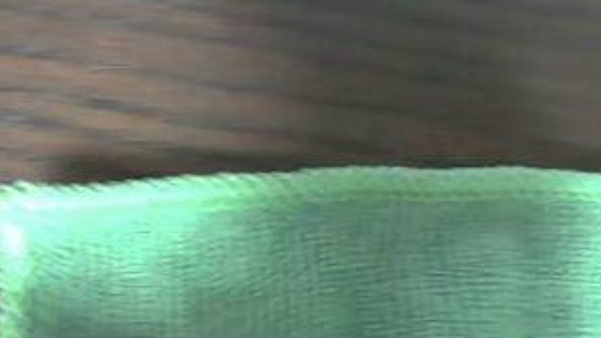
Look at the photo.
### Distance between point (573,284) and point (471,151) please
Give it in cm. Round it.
3

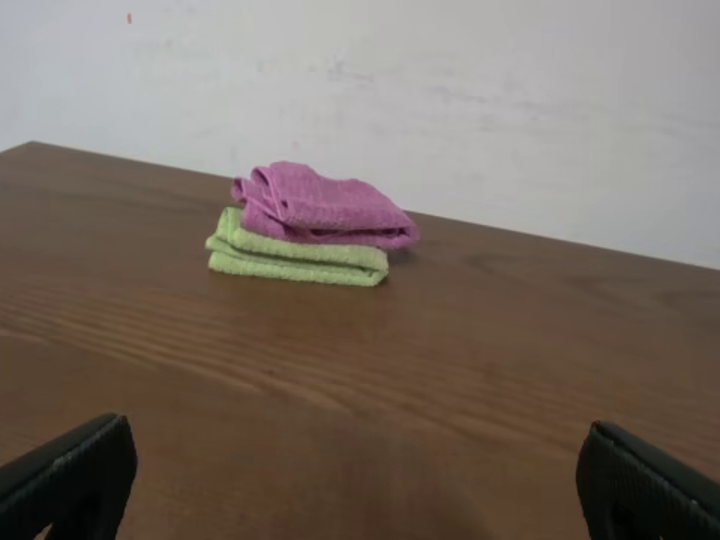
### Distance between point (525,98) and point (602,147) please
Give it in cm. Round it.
11

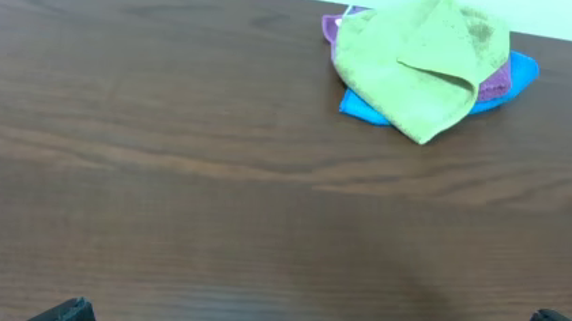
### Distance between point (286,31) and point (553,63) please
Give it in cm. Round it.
34

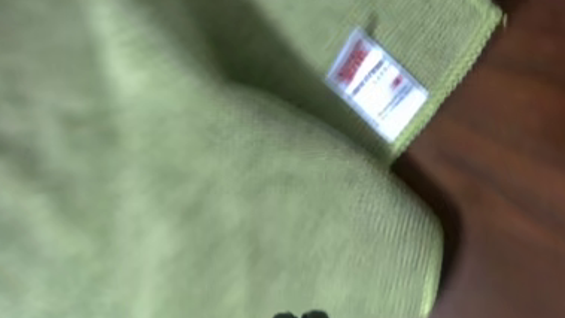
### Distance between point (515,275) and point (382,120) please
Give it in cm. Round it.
7

